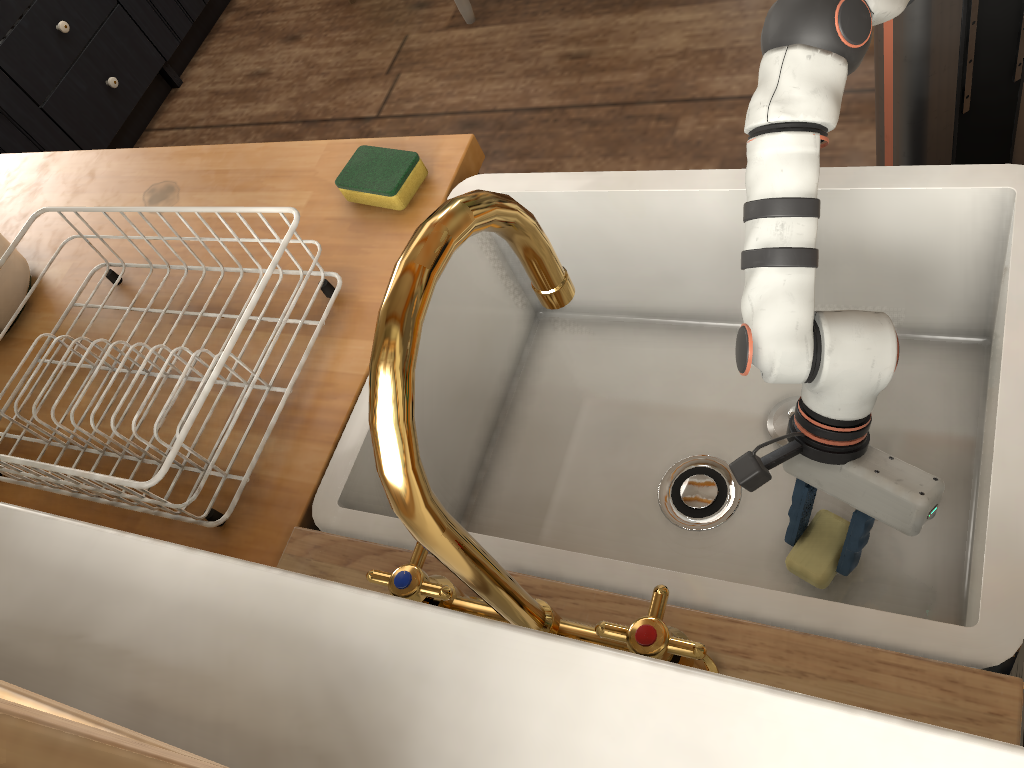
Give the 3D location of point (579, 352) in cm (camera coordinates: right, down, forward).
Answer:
(8.6, -4.0, 113.7)

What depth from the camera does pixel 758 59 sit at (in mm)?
2321

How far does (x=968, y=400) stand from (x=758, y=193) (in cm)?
38.0

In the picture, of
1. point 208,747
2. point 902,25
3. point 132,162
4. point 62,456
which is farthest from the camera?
point 132,162

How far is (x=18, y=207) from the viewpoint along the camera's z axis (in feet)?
4.488

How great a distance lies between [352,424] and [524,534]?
25.4cm

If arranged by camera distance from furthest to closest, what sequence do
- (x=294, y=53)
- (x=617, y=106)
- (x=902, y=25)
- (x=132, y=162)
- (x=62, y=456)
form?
(x=294, y=53)
(x=617, y=106)
(x=132, y=162)
(x=902, y=25)
(x=62, y=456)

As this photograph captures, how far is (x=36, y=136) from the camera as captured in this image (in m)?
2.826

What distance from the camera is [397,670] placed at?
53.8 centimetres

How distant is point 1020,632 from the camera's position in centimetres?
59.4

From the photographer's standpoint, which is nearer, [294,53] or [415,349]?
[415,349]

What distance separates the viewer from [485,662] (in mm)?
521

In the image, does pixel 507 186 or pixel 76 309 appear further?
pixel 76 309

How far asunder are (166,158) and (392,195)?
46.3 cm

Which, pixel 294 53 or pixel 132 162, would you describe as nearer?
pixel 132 162

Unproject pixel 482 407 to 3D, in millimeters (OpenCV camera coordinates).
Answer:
(-36, 28, 1085)

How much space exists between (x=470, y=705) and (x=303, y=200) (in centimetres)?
77.5

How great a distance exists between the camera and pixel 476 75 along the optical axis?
2.717 meters

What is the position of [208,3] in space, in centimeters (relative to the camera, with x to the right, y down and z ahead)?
(-117.0, -146.7, 345.9)

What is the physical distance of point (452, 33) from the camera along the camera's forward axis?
113.47 inches

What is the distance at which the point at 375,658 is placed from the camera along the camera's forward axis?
0.547 meters

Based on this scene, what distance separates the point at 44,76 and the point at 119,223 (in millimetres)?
1987

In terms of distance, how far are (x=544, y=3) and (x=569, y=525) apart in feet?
7.309
